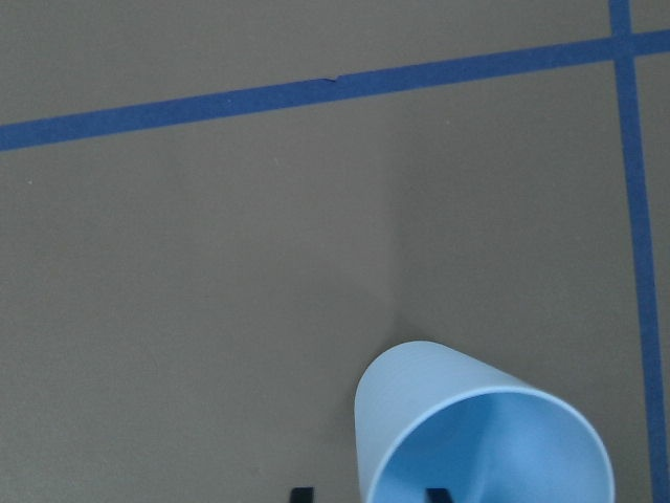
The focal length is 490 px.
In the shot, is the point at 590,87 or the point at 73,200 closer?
the point at 73,200

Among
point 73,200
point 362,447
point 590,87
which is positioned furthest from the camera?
point 590,87

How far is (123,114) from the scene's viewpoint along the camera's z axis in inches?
7.82

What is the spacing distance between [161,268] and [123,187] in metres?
0.037

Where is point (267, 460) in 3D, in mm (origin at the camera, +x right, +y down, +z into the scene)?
(-31, 94, 221)

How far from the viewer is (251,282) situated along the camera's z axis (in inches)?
8.36

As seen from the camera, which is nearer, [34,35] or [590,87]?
[34,35]

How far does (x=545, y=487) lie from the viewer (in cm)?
17.8

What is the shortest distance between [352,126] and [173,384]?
137 mm

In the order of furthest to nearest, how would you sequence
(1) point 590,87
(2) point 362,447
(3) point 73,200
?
1. (1) point 590,87
2. (3) point 73,200
3. (2) point 362,447

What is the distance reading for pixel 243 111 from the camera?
204mm

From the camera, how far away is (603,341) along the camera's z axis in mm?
234

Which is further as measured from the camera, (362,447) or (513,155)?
(513,155)

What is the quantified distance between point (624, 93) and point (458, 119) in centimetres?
8.0

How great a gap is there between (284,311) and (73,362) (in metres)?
0.092

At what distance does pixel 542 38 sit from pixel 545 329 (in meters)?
0.133

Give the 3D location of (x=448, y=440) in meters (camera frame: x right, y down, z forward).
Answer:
(0.050, 0.083, 0.216)

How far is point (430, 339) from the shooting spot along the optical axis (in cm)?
22.4

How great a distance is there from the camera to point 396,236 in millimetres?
218

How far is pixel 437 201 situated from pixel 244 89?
9.6 cm

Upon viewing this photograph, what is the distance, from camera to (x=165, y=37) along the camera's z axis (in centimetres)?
19.7

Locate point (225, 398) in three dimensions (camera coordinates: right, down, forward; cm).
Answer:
(-4.9, 6.4, 21.6)

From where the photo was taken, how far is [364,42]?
0.207m
